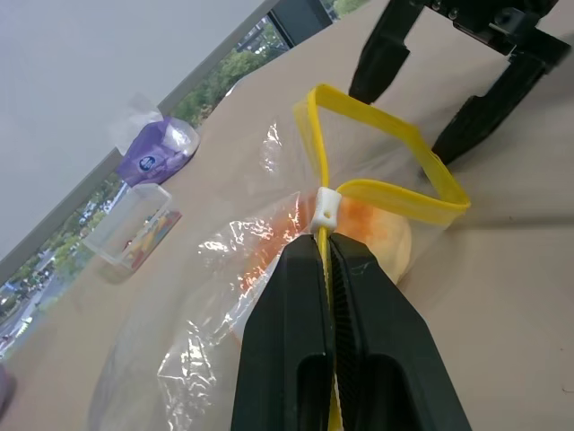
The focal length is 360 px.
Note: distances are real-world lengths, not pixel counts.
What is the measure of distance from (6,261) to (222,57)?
0.583 metres

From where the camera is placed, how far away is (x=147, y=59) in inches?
27.21

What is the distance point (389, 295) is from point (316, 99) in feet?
0.265

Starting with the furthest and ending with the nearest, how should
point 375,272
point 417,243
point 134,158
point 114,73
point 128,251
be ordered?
1. point 114,73
2. point 134,158
3. point 128,251
4. point 417,243
5. point 375,272

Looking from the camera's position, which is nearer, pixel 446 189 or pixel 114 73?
pixel 446 189

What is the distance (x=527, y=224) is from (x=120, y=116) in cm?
54.2

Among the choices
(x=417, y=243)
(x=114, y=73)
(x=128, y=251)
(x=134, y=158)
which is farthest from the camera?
(x=114, y=73)

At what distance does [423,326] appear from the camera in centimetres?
6.6

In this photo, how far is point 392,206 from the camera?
12.9 cm

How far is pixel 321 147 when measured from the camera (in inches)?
4.44

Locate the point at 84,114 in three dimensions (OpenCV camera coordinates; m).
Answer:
(-0.364, -0.190, 0.626)

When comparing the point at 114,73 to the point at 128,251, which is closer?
the point at 128,251

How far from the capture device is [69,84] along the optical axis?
0.609 m

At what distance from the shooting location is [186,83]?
736 millimetres

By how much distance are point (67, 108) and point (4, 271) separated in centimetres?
29.0

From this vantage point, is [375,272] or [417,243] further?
[417,243]

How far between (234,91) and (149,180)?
255mm

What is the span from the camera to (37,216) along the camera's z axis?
58.6 cm

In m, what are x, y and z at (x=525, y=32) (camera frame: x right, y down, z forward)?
(0.100, -0.079, 0.146)

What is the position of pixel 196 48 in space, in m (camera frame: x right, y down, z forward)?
(-0.197, -0.374, 0.758)

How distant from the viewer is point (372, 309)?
0.217 feet

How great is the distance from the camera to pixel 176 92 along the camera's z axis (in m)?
0.724
